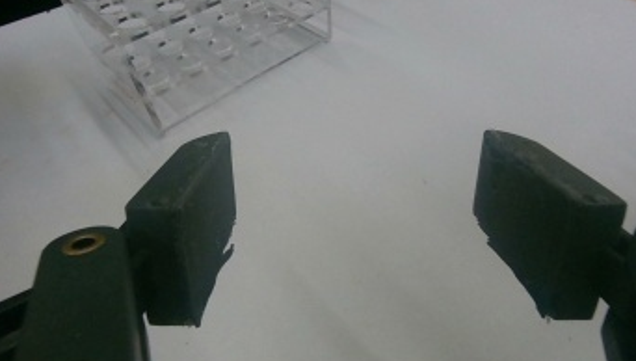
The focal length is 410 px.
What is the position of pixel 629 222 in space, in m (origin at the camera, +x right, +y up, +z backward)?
(0.157, -0.021, -0.199)

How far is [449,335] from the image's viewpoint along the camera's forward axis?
172 millimetres

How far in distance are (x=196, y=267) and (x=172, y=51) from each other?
0.634 ft

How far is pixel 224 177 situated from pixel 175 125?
0.188 metres

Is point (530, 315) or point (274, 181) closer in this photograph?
point (530, 315)

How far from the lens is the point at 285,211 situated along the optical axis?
21.8 centimetres

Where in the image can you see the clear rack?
[203,25]

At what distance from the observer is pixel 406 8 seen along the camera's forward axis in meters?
0.346

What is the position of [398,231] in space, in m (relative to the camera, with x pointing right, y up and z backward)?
(0.041, -0.026, -0.205)

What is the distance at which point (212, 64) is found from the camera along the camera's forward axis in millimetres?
264

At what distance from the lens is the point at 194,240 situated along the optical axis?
0.252 ft

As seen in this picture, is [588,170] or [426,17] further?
[426,17]

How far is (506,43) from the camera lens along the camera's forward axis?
30.5cm

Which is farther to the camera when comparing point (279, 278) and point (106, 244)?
point (279, 278)

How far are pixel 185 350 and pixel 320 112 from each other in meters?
0.159

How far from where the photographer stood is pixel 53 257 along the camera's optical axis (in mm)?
66

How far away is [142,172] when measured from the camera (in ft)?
0.790

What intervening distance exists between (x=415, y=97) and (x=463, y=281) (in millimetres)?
133
